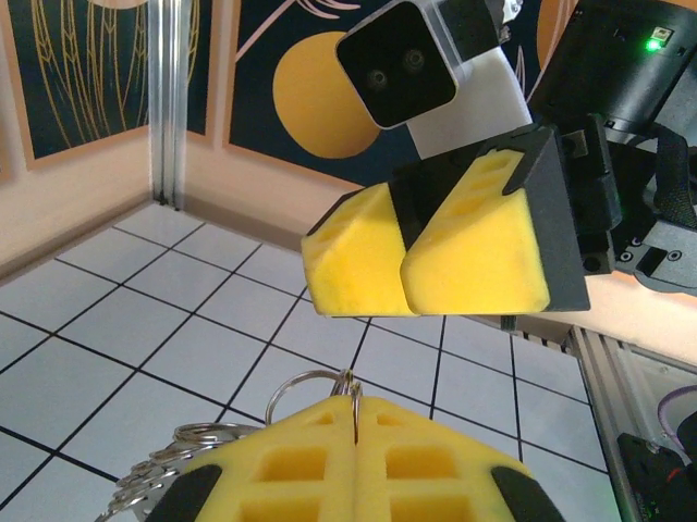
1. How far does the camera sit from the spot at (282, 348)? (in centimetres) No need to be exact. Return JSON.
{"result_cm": 50}
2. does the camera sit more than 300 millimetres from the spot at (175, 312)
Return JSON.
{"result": true}
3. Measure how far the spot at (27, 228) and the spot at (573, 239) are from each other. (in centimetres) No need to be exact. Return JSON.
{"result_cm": 61}
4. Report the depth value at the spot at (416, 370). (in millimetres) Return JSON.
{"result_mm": 526}
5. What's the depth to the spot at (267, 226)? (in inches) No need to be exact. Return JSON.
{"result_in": 30}
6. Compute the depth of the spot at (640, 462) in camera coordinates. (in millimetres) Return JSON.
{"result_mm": 472}
